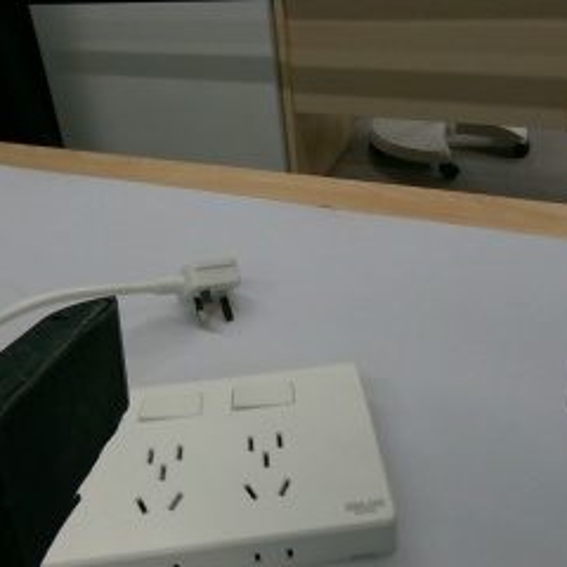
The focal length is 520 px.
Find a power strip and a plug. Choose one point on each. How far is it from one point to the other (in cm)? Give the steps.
Power strip: at (239, 478), depth ~ 21.3 cm
Plug: at (211, 277), depth ~ 31.5 cm
Offset across the image ~ 9.0 cm
Depth offset = 31.5 - 21.3 = 10.2 cm
Distance = sqrt(offset across the image**2 + depth offset**2) = sqrt(9.0**2 + 10.2**2) = 13.6 cm
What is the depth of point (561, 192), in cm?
166.0
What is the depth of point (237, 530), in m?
0.20
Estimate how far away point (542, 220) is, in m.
0.44
